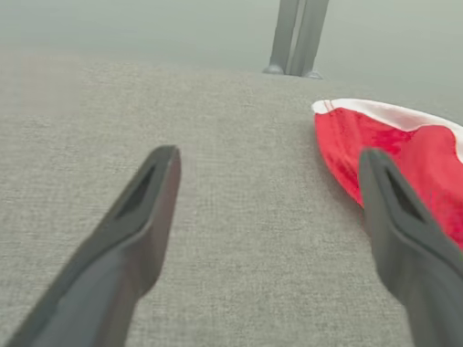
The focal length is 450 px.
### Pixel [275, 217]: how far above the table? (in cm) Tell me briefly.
Its height is 0.0 cm.

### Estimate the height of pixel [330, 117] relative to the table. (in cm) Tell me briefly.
It's 2.3 cm up.

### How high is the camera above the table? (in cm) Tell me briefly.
It's 19.9 cm up.

